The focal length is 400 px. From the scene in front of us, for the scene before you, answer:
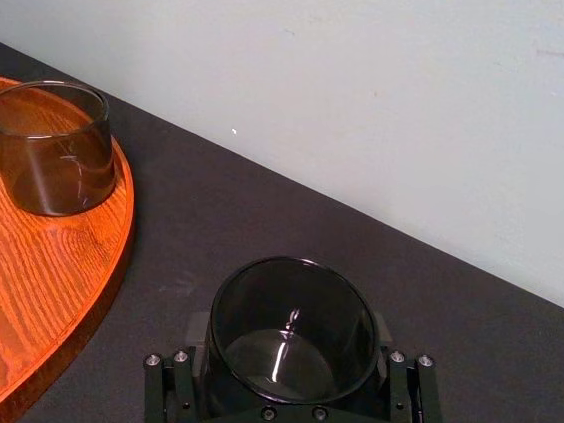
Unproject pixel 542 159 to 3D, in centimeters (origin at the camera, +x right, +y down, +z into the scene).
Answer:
(15.9, -3.2, 24.3)

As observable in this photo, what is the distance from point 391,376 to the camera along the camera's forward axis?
0.149 meters

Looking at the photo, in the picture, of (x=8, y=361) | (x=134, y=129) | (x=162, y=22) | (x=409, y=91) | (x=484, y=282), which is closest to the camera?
(x=8, y=361)

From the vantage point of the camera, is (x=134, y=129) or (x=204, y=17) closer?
(x=204, y=17)

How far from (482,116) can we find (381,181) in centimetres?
8.2

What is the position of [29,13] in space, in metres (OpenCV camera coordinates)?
(-0.253, -0.199, 0.383)

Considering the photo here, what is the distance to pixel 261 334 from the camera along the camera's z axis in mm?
195

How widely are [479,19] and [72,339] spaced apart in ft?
0.889

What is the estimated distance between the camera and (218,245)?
10.22 inches

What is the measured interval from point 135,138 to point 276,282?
21.7 centimetres

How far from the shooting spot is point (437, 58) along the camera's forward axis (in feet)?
0.788

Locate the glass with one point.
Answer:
(289,327)

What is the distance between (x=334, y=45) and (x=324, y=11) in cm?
2.2

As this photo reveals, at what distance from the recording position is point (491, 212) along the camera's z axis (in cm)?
27.4

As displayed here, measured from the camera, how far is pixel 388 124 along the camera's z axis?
0.275 m

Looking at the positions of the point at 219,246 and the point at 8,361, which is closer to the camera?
the point at 8,361

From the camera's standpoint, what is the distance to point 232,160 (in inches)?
13.30

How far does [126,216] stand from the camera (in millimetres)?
244
